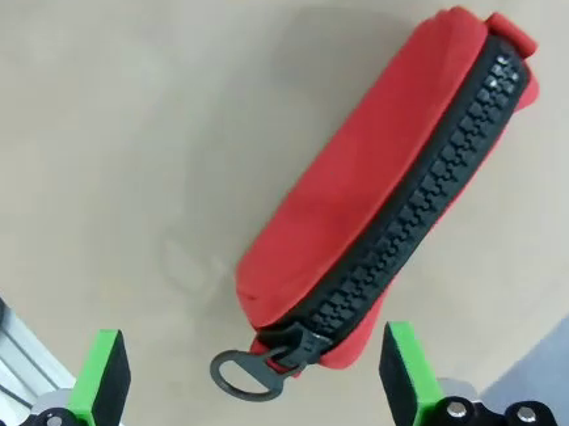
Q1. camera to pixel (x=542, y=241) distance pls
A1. Roughly 12.4 inches

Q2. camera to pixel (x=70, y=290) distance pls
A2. Roughly 11.5 inches

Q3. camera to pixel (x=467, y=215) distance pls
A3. Roughly 12.1 inches

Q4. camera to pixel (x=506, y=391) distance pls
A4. Roughly 53.9 inches

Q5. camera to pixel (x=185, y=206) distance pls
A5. Roughly 11.4 inches

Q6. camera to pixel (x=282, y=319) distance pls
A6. Roughly 8.6 inches

